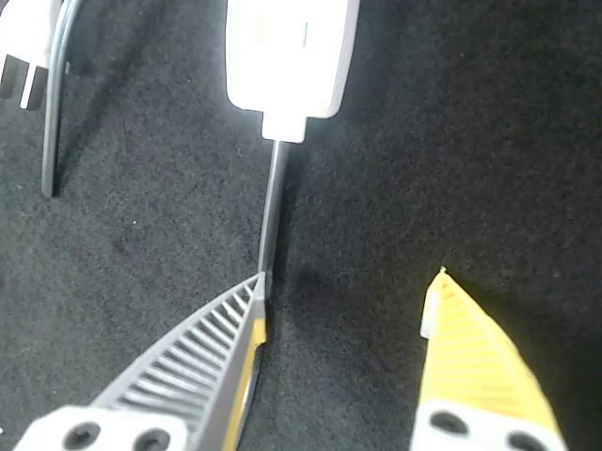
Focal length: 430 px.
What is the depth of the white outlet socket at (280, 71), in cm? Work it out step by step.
Physical span ≈ 3.1 cm
Edge pixels: (226, 71), (347, 71)
Apparent span = 347 - 226 = 121 px
Distance from the camera = focal length * physical span / apparent span = 430 * 3.1 / 121 = 11.0 cm
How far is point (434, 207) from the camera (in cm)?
11.6
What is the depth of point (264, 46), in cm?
10.7
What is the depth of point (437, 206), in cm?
11.6
